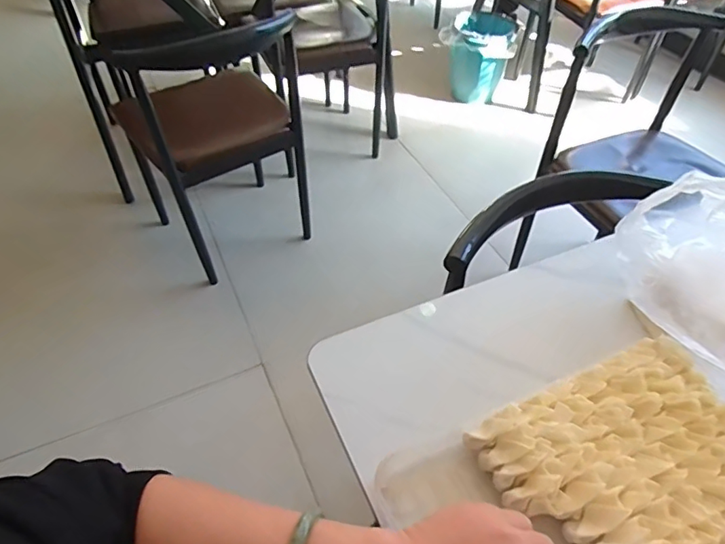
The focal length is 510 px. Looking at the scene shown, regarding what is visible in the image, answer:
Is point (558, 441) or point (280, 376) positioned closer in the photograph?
point (558, 441)

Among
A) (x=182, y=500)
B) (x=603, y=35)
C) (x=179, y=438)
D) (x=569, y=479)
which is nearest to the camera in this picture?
(x=182, y=500)

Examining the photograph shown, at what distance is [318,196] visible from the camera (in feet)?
5.514

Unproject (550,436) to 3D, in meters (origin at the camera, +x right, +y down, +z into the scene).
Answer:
(0.147, 0.129, 0.394)

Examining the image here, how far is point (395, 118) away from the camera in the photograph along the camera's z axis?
6.180 ft

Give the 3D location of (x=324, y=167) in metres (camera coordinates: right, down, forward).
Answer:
(-0.129, -0.348, 1.732)

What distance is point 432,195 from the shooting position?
1.854m

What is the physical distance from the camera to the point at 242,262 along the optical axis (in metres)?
1.652

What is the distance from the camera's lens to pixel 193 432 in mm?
1228

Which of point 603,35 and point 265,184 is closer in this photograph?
point 603,35

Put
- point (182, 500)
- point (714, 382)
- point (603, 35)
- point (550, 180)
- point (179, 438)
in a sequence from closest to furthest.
point (182, 500)
point (714, 382)
point (550, 180)
point (603, 35)
point (179, 438)

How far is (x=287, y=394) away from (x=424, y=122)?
1.168m

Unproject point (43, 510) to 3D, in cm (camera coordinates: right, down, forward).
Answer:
(-17.7, 13.3, 28.0)

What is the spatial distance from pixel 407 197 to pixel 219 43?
2.974ft

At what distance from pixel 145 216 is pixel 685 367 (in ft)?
5.161

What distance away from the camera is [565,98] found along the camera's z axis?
1109mm

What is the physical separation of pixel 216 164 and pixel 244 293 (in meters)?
0.516

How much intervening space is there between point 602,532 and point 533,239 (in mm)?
1078

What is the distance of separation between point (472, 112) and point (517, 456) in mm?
1780

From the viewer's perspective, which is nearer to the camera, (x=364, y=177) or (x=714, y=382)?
(x=714, y=382)

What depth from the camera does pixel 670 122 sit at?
193.6 cm

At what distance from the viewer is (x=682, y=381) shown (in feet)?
1.406

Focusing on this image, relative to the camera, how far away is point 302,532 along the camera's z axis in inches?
11.97
